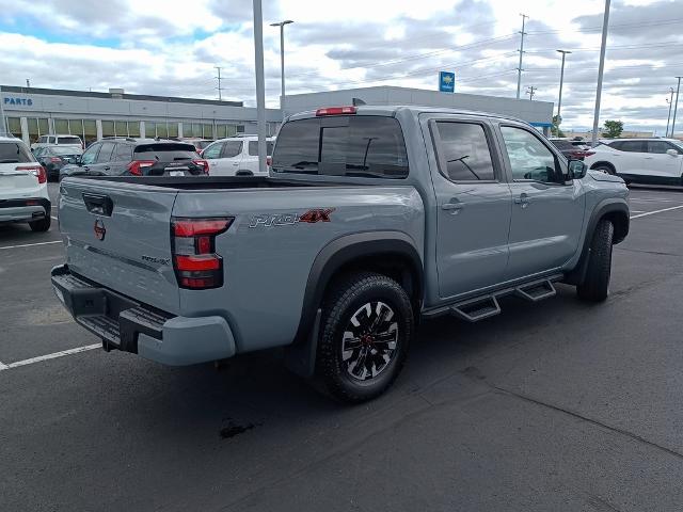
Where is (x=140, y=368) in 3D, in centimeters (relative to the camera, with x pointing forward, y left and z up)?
(441, 156, -87)

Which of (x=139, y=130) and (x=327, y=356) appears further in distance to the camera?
(x=139, y=130)

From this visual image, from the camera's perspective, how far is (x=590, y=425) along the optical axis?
11.5ft

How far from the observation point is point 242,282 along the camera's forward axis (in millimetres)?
3010

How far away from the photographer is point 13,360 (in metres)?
4.55

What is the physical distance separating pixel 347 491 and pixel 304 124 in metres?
3.12

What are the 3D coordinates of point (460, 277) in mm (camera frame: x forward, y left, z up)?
(4297, -899, -165)

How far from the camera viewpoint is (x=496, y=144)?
184 inches

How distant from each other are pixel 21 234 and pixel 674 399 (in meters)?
10.7

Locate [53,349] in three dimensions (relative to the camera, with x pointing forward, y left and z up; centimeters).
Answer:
(478, 242, -79)

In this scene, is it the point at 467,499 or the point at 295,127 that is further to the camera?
the point at 295,127

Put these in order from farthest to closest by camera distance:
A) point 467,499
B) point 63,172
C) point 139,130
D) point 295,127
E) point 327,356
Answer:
point 139,130 > point 63,172 > point 295,127 > point 327,356 > point 467,499

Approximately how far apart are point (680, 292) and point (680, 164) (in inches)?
609

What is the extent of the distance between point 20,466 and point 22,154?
8270 millimetres

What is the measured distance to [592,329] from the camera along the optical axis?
529 centimetres

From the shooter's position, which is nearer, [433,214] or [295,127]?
[433,214]

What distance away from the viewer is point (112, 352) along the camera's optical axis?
15.4 feet

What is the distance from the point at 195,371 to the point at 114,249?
137cm

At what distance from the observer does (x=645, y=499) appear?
109 inches

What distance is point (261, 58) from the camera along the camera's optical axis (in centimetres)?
1197

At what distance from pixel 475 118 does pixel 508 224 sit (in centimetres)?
90

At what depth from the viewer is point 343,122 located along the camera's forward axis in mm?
4523

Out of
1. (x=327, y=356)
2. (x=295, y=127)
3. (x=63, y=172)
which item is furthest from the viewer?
(x=63, y=172)
